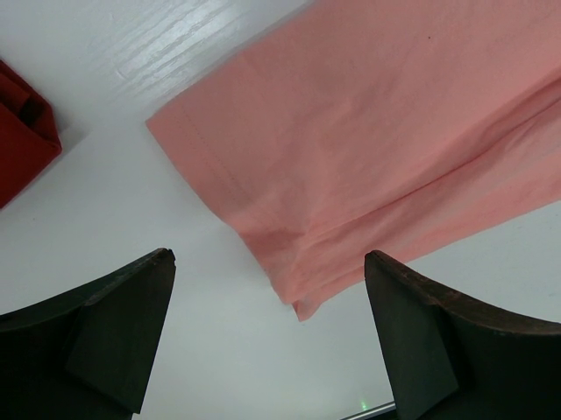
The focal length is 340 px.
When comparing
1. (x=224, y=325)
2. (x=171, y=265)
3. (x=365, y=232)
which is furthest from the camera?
(x=224, y=325)

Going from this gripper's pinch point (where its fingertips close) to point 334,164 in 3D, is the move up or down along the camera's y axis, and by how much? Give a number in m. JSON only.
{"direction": "up", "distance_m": 0.048}

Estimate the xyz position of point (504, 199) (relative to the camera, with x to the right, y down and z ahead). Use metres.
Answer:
(0.152, -0.010, 0.233)

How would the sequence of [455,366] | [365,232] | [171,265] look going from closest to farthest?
[455,366]
[171,265]
[365,232]

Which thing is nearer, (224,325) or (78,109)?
(78,109)

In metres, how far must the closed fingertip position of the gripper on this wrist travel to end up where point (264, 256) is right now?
0.086

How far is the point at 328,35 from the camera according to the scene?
0.177 meters

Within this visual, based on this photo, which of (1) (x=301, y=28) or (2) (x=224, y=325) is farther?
(2) (x=224, y=325)

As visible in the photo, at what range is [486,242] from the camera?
0.261m

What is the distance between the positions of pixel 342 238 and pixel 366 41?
0.402 feet

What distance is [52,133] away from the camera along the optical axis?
18.7 centimetres

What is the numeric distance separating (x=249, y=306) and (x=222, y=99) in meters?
0.169

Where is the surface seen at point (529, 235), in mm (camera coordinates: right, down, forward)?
(189, 16, 259)

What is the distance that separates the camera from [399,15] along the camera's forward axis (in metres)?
0.172

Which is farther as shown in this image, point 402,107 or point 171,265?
point 402,107

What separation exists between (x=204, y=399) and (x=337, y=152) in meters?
0.293

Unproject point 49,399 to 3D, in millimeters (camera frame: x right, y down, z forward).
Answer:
(-49, 39, 71)

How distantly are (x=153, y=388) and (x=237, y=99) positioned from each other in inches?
11.65

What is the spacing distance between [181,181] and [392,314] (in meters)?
0.157

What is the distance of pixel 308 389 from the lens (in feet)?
1.156

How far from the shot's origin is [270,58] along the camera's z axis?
18.2 cm

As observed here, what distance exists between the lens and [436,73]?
186 mm

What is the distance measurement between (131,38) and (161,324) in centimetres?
14.5

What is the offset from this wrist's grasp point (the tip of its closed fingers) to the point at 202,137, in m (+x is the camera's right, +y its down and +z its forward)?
(-0.040, -0.060, 0.046)

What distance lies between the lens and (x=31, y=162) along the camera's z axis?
0.604ft

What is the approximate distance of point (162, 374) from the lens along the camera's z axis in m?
0.325

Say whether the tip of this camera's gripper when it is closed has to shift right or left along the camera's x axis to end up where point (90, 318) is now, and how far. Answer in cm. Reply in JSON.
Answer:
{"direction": "left", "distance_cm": 4.2}
